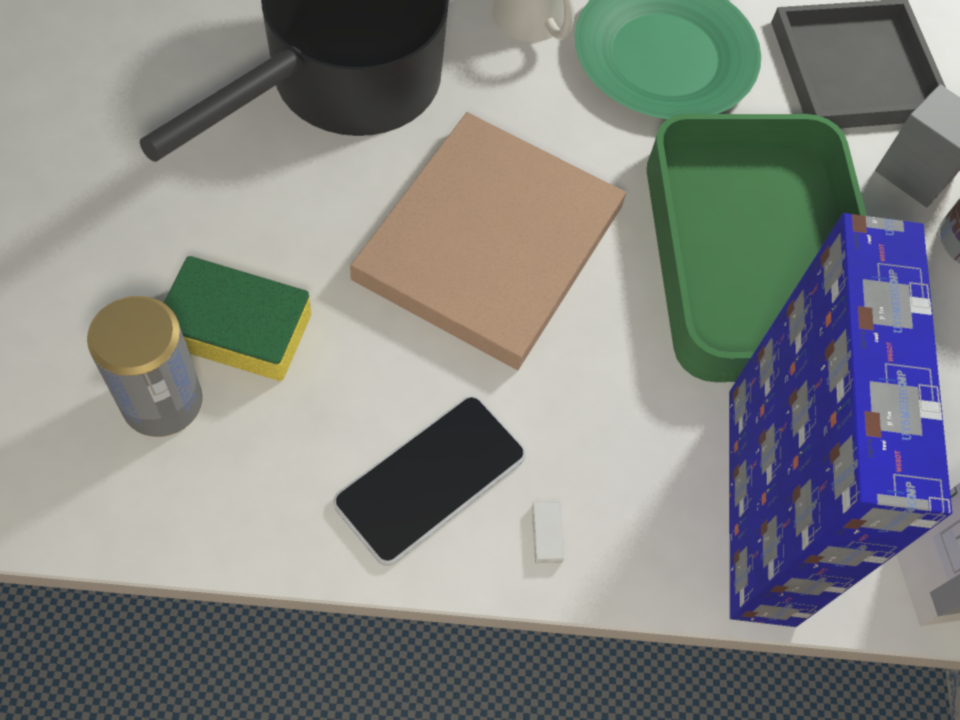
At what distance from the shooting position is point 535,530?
0.879 metres

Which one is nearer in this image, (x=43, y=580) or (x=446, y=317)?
(x=43, y=580)

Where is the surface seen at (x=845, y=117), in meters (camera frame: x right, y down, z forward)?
(0.359, -0.238, 1.088)

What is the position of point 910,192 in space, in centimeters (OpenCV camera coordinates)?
(41.4, -16.1, 106.7)

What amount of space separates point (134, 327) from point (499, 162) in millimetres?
378

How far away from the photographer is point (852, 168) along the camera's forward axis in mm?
1023

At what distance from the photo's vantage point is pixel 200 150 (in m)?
1.035

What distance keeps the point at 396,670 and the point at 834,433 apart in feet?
3.017

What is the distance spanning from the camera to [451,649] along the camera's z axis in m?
1.479

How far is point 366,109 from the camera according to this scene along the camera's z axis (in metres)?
1.021

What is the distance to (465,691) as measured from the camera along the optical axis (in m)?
1.456

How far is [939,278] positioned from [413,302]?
1.611ft

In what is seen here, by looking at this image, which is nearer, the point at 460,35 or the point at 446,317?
the point at 446,317

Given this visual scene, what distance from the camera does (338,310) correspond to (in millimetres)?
968

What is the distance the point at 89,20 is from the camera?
109.6 centimetres

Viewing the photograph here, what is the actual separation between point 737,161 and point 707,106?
0.209ft

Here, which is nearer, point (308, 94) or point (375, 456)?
point (375, 456)
